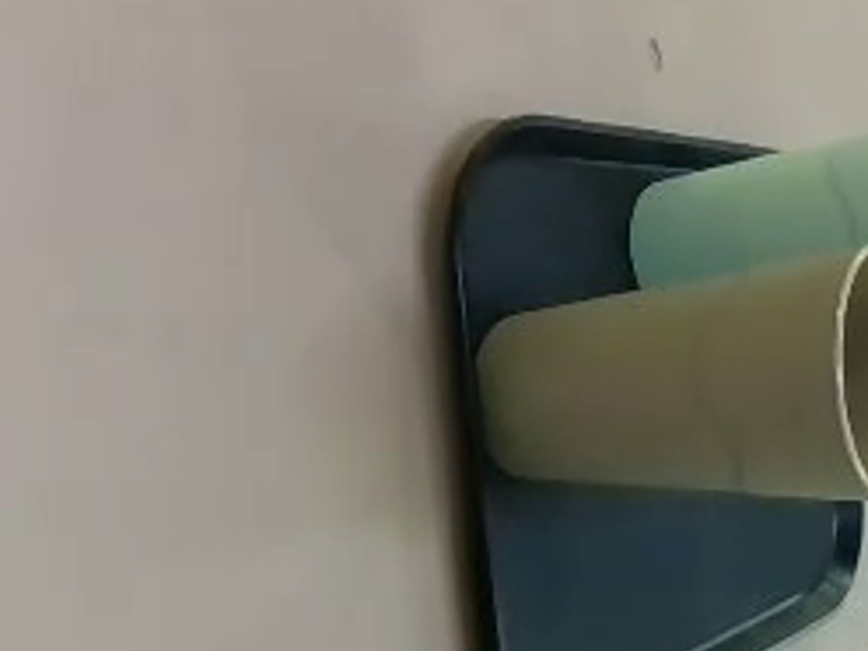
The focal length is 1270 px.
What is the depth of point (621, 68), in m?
0.58
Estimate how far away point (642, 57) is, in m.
0.59
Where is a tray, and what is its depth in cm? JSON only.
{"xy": [624, 596], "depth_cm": 56.3}
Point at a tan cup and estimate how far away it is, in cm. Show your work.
Location: (778, 379)
Edge pixels: (695, 284), (723, 489)
Span in pixels = sqrt((723 - 695)^2 + (489 - 284)^2) = 207 px
Physical span ≈ 7.0 cm
Distance from the camera = focal length * physical span / span in pixels = 1270 * 7.0 / 207 = 42.9 cm
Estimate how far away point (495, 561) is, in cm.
47.2
